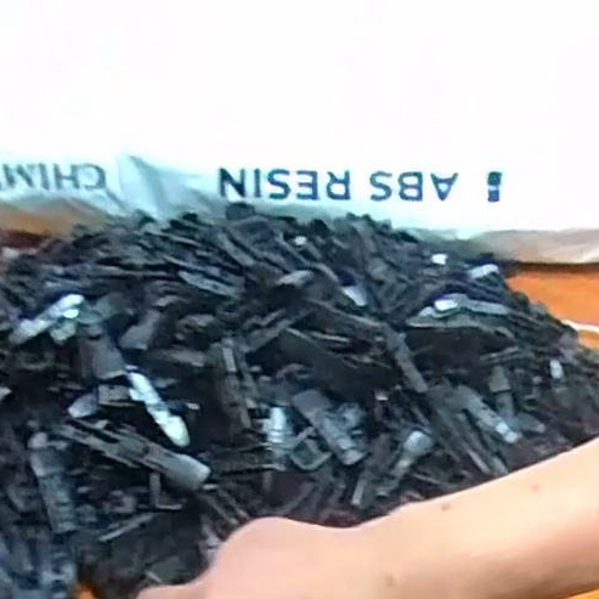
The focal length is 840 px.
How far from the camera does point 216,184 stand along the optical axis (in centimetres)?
75.8

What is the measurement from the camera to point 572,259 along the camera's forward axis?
80.8 centimetres

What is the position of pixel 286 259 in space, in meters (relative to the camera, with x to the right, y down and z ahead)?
(-0.008, -0.026, 0.561)

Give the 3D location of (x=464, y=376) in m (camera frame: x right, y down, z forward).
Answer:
(0.108, 0.050, 0.539)

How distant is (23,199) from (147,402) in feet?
1.245

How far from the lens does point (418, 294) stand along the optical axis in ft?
1.901

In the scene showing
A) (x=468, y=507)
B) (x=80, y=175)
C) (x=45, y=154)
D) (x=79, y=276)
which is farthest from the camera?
(x=45, y=154)

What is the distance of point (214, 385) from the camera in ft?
1.558

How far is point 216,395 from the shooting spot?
0.472 m

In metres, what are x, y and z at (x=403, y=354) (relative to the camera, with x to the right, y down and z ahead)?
(0.067, 0.035, 0.534)

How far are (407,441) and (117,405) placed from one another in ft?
0.532

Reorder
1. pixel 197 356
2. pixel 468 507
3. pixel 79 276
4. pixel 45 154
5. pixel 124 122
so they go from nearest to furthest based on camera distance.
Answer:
pixel 468 507, pixel 197 356, pixel 79 276, pixel 124 122, pixel 45 154

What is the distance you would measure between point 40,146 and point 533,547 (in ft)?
2.686

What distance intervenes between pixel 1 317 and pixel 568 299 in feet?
1.735

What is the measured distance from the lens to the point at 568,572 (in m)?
0.315

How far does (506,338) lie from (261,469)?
21.4cm

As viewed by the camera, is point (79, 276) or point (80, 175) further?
point (80, 175)

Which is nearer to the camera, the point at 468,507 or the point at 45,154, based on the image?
the point at 468,507

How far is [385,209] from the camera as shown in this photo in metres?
0.758

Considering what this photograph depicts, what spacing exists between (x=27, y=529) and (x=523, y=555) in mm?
285

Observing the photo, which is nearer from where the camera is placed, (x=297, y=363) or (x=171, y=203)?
(x=297, y=363)

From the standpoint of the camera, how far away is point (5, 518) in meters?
0.475

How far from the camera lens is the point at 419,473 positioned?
463 mm
